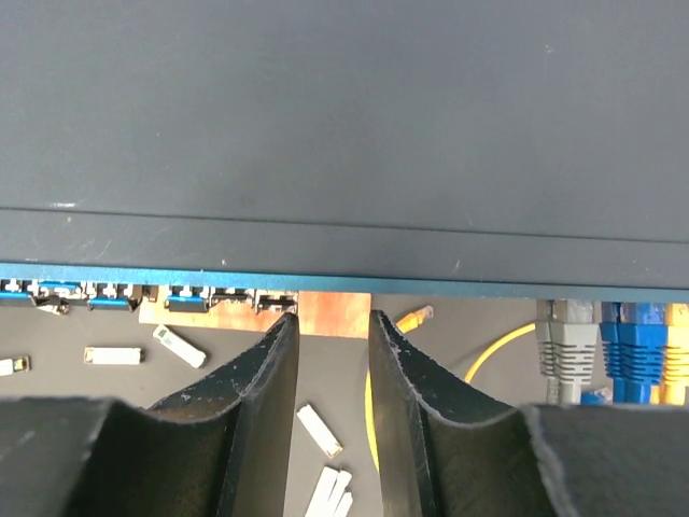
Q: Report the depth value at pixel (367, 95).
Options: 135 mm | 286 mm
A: 135 mm
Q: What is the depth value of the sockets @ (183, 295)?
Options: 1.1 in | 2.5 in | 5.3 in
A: 5.3 in
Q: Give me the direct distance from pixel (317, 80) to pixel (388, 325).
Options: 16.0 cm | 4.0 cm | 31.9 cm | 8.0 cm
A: 8.0 cm
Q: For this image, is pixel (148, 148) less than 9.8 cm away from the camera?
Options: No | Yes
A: No
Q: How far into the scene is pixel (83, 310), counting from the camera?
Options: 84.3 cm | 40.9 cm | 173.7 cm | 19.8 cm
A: 40.9 cm
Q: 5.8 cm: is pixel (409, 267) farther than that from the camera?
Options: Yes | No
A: Yes
